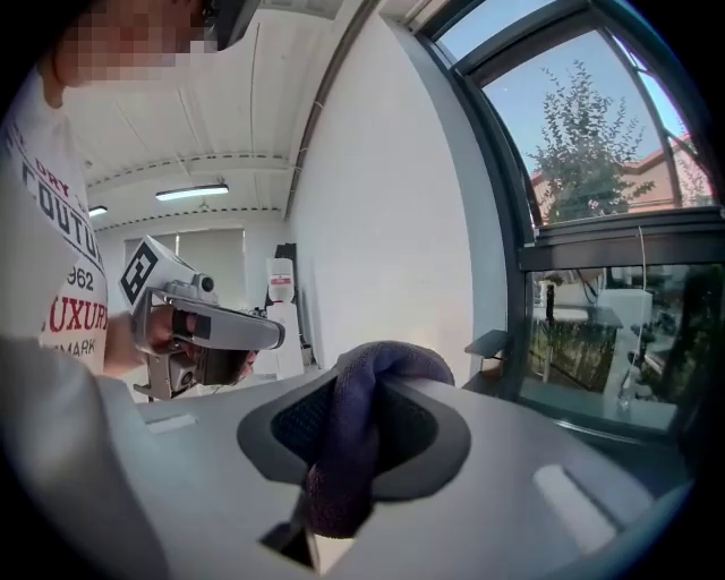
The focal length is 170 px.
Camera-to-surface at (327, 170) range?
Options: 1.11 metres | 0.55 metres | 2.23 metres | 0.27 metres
1.11 metres
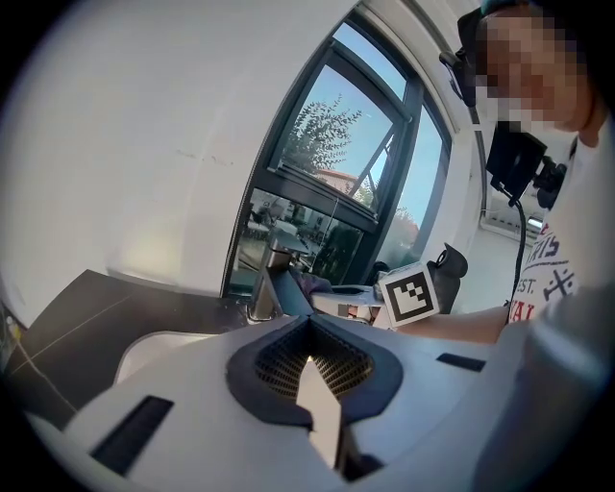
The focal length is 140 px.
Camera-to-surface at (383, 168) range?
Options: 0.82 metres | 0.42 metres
0.82 metres
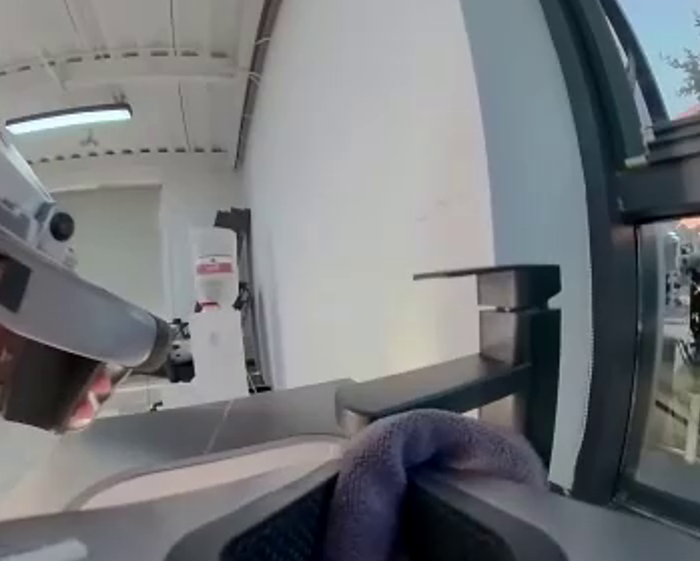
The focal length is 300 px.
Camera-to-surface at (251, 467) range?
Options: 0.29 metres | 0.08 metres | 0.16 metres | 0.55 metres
0.29 metres
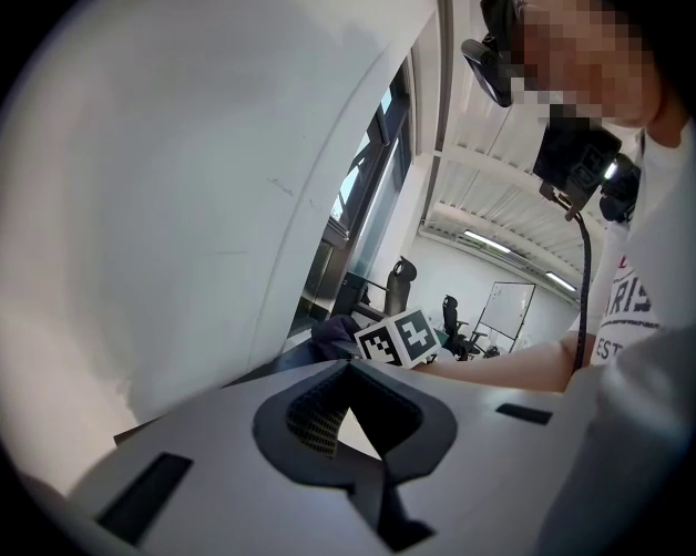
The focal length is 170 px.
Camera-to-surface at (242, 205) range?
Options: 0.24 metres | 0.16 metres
0.16 metres
